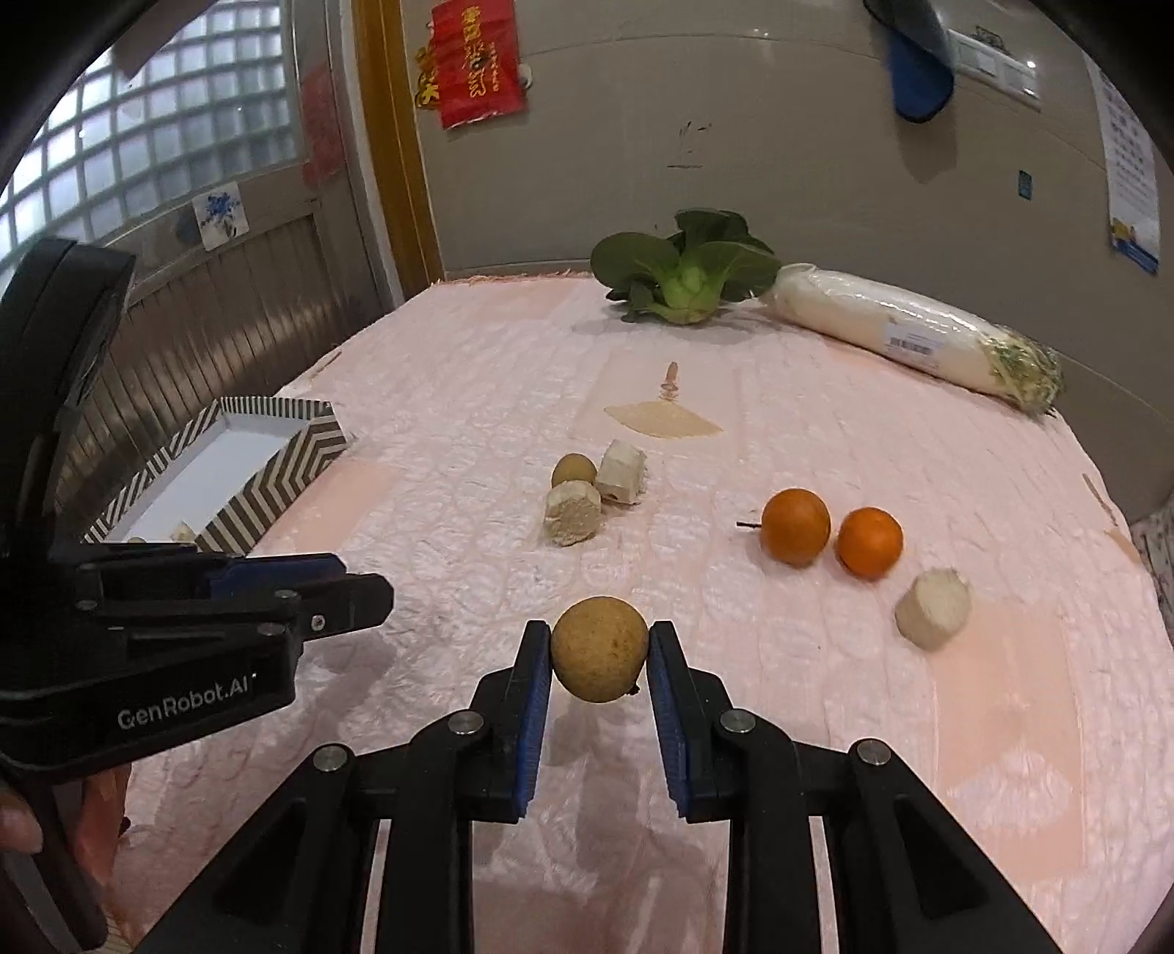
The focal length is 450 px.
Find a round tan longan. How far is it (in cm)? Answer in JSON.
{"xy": [600, 659], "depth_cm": 10.6}
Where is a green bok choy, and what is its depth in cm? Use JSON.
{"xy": [687, 276], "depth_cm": 36.4}
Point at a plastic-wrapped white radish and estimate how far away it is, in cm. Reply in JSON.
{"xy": [918, 335], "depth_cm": 29.2}
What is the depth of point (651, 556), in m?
0.20
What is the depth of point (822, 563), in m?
0.19
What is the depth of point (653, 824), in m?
0.12
